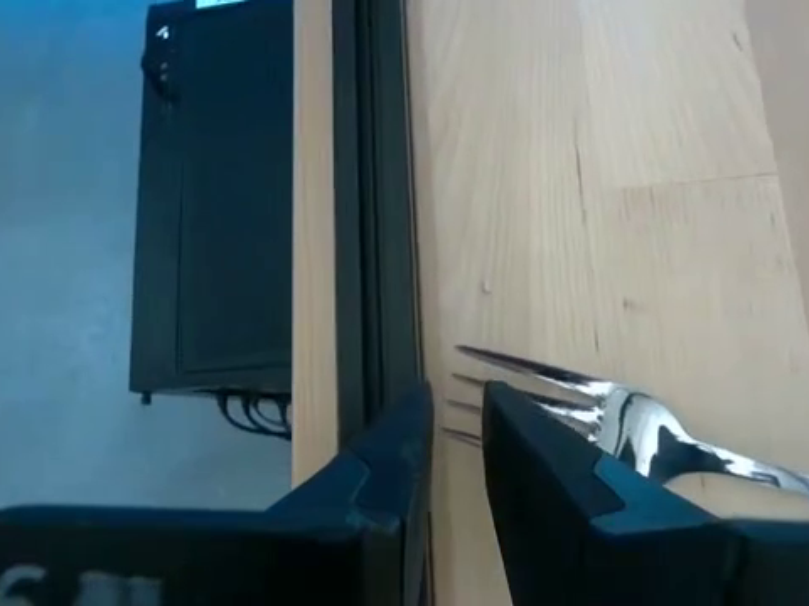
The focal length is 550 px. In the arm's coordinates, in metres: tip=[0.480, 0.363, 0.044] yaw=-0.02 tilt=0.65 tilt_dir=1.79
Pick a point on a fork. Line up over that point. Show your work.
Fork: pixel (619, 418)
Going straight down, the gripper lands at: (467, 420)
Offset right in the picture ≈ 0.038 m
Offset up in the picture ≈ 0.000 m
Picture right, in the arm's axes = (cos(yaw), sin(yaw)) = (cos(-0.02), sin(-0.02)) = (1.000, -0.020)
Picture up, in the arm's axes = (-sin(yaw), cos(yaw)) = (0.020, 1.000)
Move = offset right × picture right + offset up × picture up = 0.038 × (1.000, -0.020) + 0.000 × (0.020, 1.000) = (0.038, -0.001) m
Target = tip + move = (0.480, 0.363) + (0.038, -0.001) = (0.518, 0.362) m
Length of the move = √(0.038² + (-0.001)²) = 0.038 m
Lined up to begin with (within 0.02 m)? 0.038 ≥ 0.02, so no
